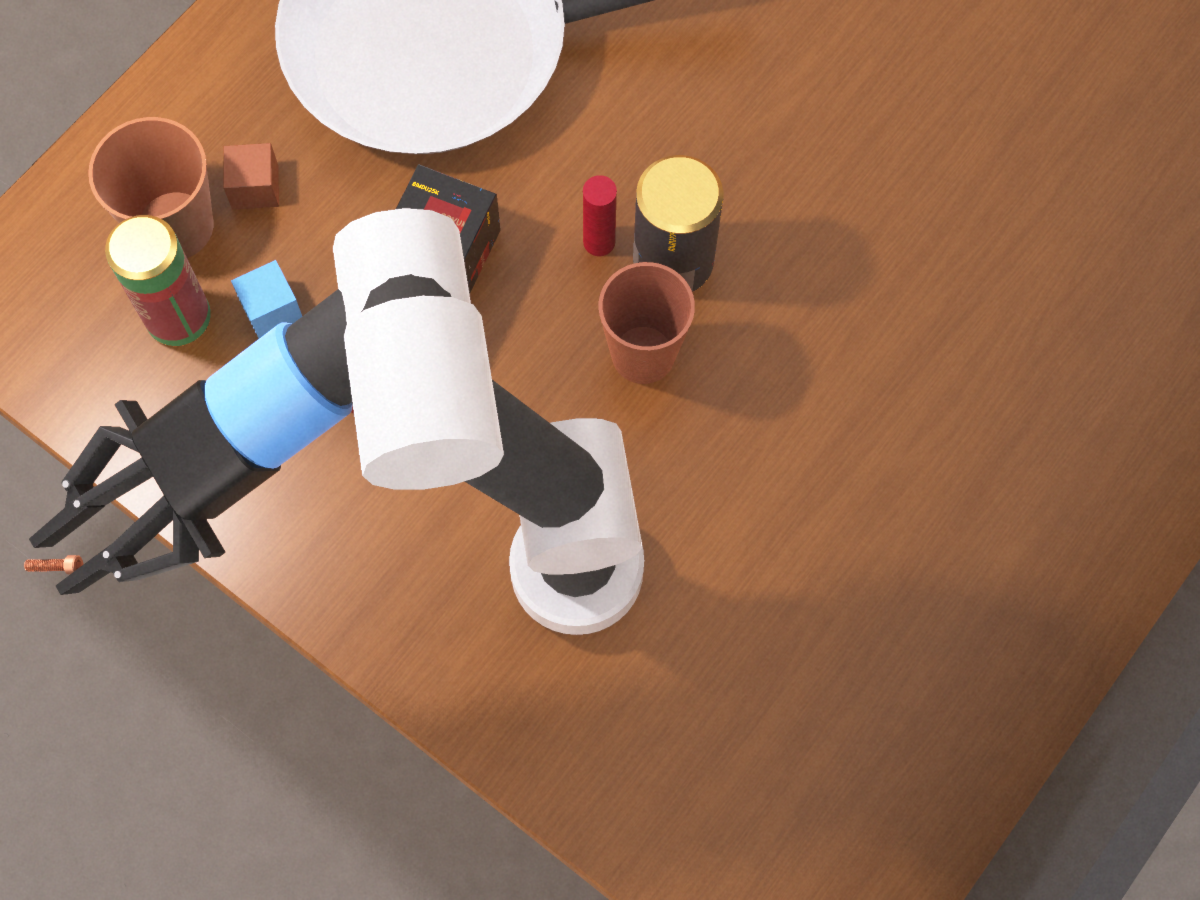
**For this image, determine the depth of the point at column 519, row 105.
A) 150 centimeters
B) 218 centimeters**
A

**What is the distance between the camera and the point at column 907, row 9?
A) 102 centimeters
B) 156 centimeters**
B

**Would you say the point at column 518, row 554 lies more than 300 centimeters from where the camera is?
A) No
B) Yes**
A

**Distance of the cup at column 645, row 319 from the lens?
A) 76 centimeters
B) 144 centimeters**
B

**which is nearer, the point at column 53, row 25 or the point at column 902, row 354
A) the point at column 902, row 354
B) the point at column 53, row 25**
A

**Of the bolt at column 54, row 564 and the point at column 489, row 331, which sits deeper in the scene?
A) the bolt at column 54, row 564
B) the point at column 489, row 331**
B

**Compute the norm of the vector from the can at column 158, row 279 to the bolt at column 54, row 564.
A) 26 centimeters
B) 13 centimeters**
A

